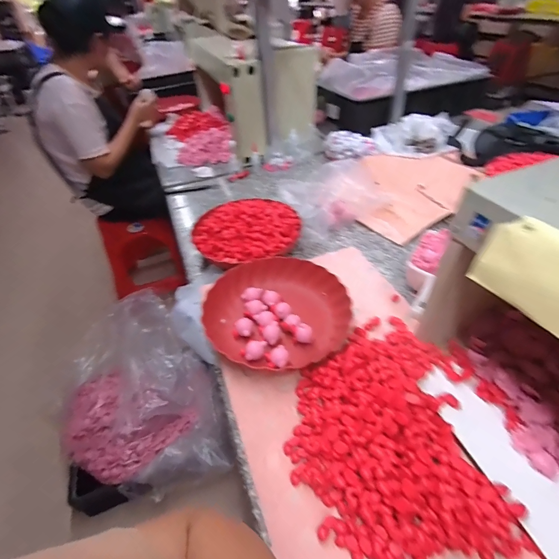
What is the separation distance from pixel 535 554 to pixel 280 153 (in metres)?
0.99

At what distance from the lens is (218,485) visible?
0.90 metres

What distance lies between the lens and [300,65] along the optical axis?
1.02 metres

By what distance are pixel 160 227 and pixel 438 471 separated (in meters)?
1.38

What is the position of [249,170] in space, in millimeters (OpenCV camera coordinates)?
(-93, -340, 1028)

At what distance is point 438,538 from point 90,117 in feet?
4.29

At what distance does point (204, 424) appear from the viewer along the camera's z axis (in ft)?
3.57

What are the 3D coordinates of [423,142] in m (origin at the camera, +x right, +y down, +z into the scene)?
(0.460, -0.437, 1.044)

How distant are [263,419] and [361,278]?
1.076ft

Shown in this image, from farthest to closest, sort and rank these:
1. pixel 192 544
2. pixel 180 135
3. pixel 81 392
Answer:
pixel 180 135, pixel 81 392, pixel 192 544

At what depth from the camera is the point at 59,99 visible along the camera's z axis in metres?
0.91

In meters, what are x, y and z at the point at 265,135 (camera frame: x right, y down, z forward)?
(-0.043, -0.436, 0.989)

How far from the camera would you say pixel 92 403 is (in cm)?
109.5

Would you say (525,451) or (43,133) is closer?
(525,451)

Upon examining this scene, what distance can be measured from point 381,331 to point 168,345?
2.983ft

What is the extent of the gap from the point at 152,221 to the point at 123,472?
936mm

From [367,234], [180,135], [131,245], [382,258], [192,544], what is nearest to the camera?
[192,544]

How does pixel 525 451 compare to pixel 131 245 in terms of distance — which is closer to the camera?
pixel 525 451

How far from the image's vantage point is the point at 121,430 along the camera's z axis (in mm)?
993

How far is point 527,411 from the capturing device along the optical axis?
40.2 cm

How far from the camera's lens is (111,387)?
1.11 m

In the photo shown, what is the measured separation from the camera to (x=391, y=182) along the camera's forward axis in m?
0.84

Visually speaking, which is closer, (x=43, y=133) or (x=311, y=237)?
(x=311, y=237)
